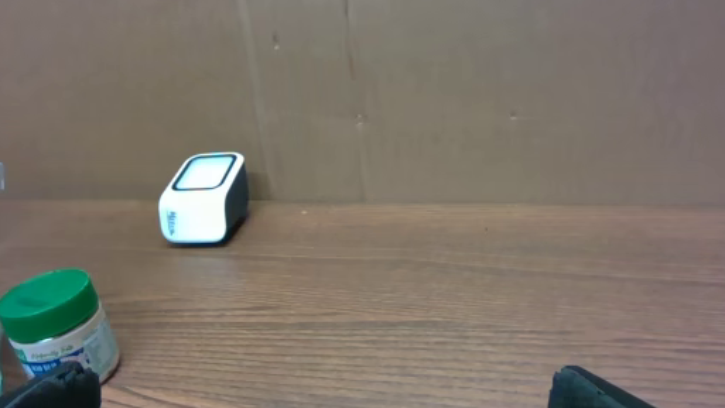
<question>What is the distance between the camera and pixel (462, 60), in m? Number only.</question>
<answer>0.55</answer>
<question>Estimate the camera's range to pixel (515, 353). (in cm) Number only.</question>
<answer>36</answer>
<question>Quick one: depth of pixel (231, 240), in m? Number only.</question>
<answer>0.58</answer>
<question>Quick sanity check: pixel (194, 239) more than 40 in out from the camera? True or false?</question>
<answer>False.</answer>
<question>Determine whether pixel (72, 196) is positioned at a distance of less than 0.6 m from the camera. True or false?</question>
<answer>False.</answer>
